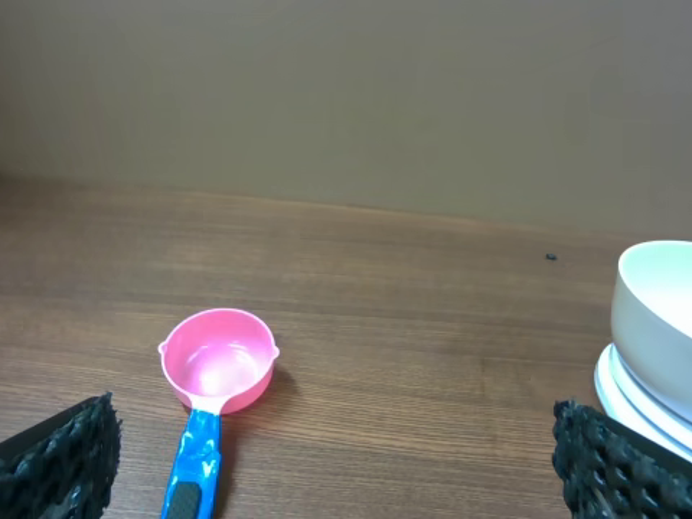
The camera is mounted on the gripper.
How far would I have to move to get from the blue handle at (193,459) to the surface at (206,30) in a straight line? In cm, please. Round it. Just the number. 48
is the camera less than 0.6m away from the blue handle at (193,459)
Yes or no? yes
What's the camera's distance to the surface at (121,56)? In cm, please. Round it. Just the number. 56
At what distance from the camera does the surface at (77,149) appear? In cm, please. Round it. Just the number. 62
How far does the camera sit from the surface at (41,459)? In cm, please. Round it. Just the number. 7
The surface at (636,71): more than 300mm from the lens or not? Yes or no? yes
